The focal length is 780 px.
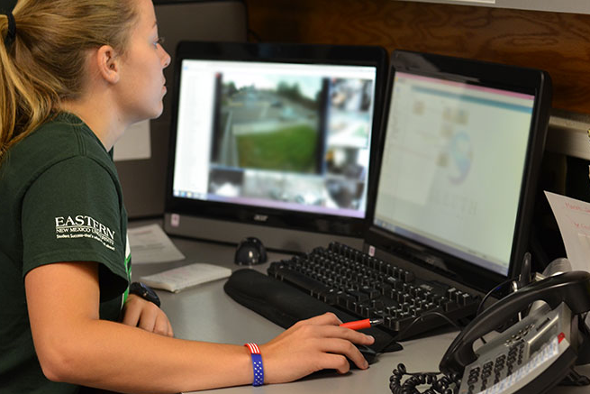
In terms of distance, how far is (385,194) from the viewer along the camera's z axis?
1.48 meters

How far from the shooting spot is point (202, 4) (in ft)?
6.32

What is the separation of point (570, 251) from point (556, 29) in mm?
438

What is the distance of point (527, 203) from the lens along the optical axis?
1181 mm

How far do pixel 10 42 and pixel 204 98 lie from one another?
0.62 meters

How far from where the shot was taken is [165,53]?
4.27 feet

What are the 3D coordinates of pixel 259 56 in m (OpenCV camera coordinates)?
(-0.08, -0.30, 1.68)

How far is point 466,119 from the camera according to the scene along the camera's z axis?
1308 millimetres

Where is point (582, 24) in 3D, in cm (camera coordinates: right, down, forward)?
(47, -28, 128)

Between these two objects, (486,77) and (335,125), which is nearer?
(486,77)

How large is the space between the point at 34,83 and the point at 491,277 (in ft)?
2.46

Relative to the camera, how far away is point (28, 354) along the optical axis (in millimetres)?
1134

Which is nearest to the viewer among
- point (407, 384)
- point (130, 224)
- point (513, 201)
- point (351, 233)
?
point (407, 384)

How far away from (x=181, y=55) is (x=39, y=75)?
0.64 m

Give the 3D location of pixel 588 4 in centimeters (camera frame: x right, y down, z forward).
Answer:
(41, -27, 109)

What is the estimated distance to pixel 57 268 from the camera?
3.23 ft

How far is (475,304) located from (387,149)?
1.27 ft

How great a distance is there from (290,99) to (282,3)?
49 centimetres

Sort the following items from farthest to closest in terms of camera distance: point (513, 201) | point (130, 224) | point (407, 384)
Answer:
point (130, 224), point (513, 201), point (407, 384)

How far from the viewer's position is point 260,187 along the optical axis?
5.54ft

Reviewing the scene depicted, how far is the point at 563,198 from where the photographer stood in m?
1.03

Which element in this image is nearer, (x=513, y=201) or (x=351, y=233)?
(x=513, y=201)

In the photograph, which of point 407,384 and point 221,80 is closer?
point 407,384
